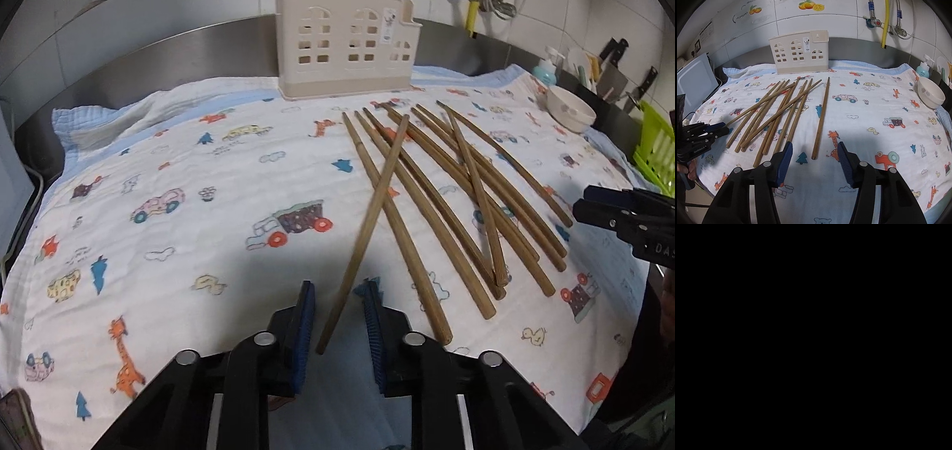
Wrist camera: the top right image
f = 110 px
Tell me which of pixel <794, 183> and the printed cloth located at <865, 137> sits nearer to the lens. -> pixel <794, 183>
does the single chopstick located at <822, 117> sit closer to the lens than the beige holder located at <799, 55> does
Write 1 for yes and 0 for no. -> 1
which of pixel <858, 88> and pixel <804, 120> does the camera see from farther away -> pixel <858, 88>
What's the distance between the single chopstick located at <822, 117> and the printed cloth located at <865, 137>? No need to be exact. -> around 8 centimeters
